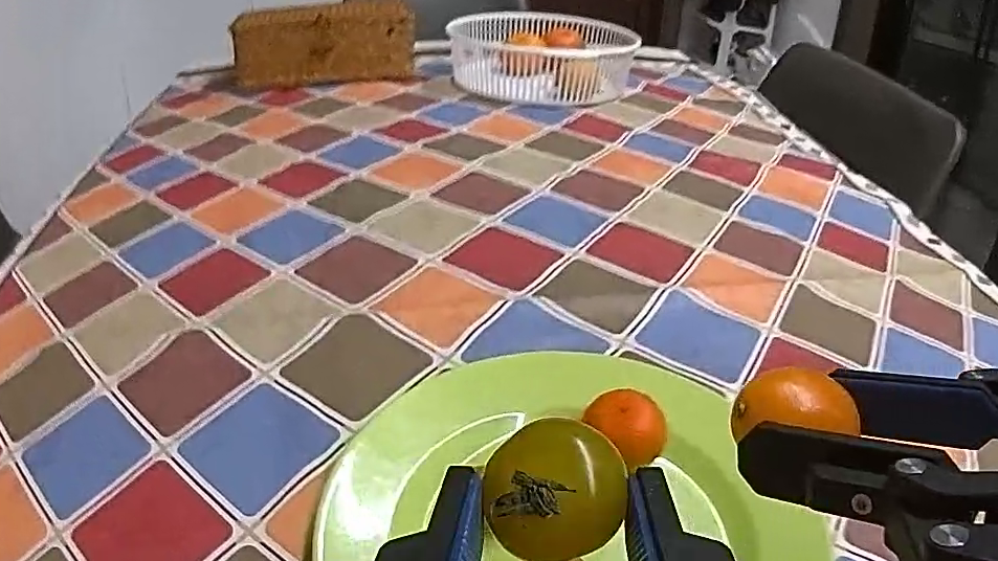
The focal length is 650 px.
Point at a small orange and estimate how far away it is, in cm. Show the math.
Pixel: (626, 416)
Opposite edges: (603, 394), (659, 453)
Size in pixels = √((659 - 603)² + (453 - 394)²) = 81 px
Actual size ≈ 3.8 cm
Depth = focal length × actual size / size in pixels = 650 × 3.8 / 81 = 30.5 cm
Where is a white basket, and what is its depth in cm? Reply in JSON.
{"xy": [487, 66], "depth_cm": 74.2}
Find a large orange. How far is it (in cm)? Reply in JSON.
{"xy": [801, 397], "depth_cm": 15.4}
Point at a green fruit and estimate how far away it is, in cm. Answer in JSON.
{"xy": [557, 487], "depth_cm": 11.8}
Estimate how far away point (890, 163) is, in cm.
65.2
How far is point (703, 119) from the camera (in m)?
0.78
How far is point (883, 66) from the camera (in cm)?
166.3
